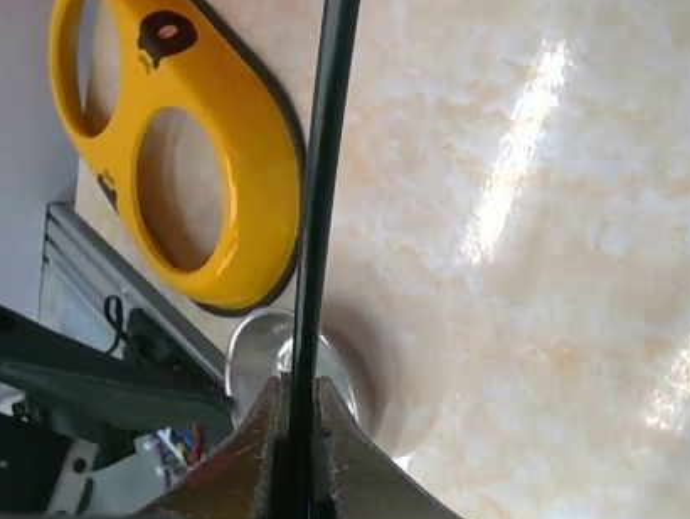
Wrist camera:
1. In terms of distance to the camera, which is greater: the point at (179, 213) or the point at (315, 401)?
the point at (179, 213)
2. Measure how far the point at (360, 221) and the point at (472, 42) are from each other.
13.3 cm
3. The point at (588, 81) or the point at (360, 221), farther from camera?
the point at (360, 221)
